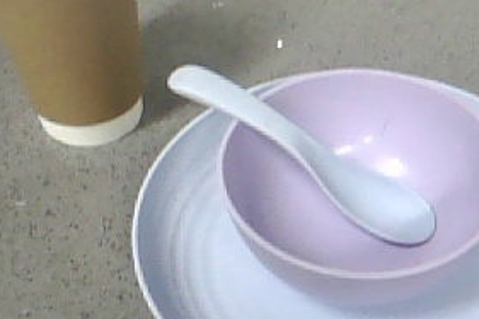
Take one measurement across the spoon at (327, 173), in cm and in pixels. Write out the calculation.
Physical span ≈ 14.8 cm
Endpoints: (168, 78), (430, 235)
Apparent span = sqrt((430 - 168)^2 + (235 - 78)^2) = 305 px
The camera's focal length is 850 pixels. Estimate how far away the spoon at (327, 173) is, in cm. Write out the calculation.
Depth = focal length * physical span / apparent span = 850 * 14.8 / 305 = 41.2 cm
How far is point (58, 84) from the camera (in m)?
0.435
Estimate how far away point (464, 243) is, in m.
0.372
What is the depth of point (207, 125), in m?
0.454
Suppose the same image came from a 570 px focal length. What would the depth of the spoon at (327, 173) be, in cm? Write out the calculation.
Depth = focal length * physical span / apparent span = 570 * 14.8 / 305 = 27.7 cm
